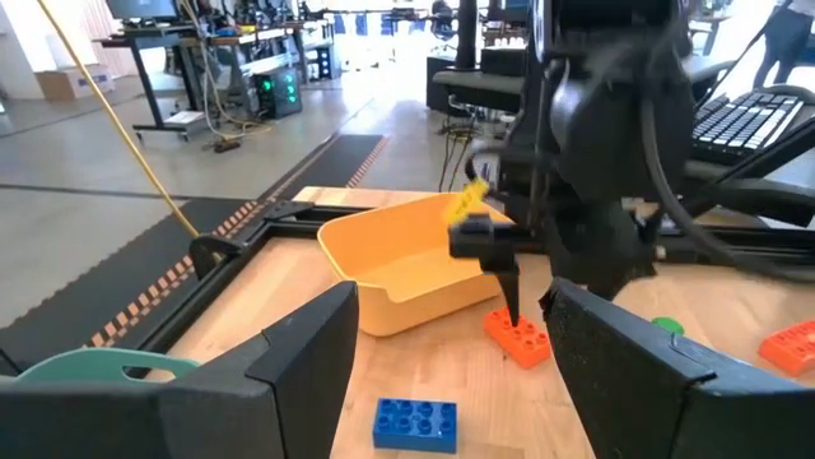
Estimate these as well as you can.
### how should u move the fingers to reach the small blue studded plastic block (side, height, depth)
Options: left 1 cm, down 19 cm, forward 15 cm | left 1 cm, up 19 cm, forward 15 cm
left 1 cm, down 19 cm, forward 15 cm

